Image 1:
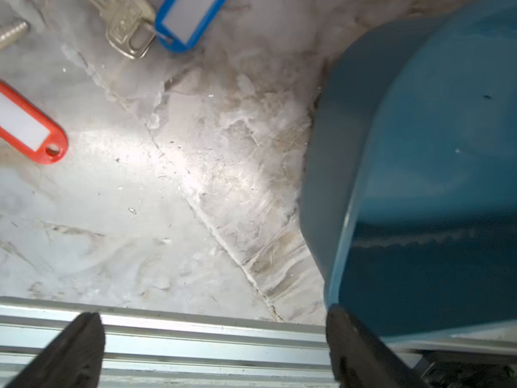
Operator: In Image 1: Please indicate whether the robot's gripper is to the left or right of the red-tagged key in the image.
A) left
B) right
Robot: B)
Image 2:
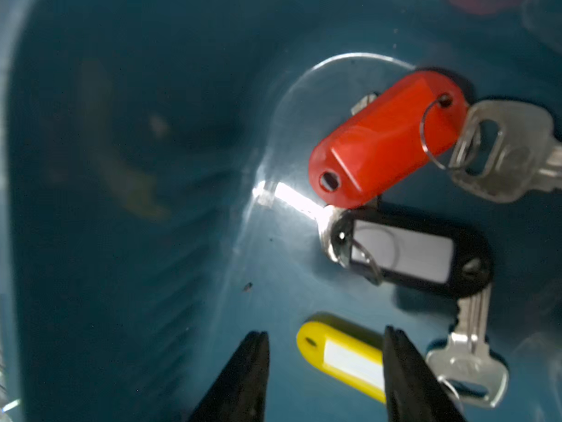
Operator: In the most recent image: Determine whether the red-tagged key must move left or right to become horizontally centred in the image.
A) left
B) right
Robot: A)
